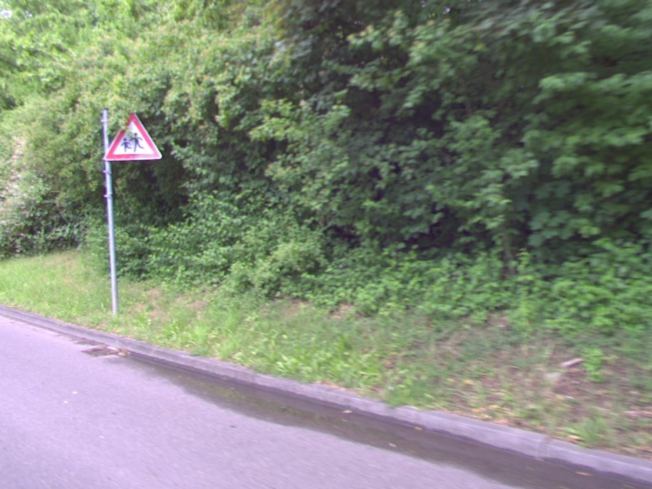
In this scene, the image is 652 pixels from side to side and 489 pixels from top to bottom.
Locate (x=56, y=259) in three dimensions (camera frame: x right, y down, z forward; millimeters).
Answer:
(-7096, 363, 16153)

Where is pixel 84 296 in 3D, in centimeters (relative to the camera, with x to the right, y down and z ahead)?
(-423, 89, 1070)

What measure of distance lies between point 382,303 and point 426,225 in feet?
4.73

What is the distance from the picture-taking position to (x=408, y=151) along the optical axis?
6.06 meters

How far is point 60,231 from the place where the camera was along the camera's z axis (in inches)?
633

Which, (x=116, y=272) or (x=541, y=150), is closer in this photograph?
(x=541, y=150)

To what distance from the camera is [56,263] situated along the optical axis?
15.4 m

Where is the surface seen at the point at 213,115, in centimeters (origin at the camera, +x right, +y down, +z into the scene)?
(-149, -168, 794)

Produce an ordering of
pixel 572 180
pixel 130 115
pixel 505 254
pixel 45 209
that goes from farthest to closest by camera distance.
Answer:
pixel 45 209 > pixel 130 115 > pixel 505 254 > pixel 572 180

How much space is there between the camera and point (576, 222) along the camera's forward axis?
5364 mm

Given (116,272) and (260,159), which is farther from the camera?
(116,272)

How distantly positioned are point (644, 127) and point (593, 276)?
143 centimetres

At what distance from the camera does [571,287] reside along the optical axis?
5.17 meters

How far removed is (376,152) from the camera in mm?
6598

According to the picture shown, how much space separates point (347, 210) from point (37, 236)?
13.0 m

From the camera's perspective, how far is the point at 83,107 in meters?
10.7

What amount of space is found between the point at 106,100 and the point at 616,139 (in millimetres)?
7715

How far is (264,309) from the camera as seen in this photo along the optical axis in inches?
307

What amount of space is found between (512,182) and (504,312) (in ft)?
4.09

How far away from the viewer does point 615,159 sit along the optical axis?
17.2 feet

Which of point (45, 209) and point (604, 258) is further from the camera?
point (45, 209)

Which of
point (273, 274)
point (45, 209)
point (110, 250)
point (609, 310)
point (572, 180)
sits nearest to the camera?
point (609, 310)

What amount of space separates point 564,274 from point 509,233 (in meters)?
0.76
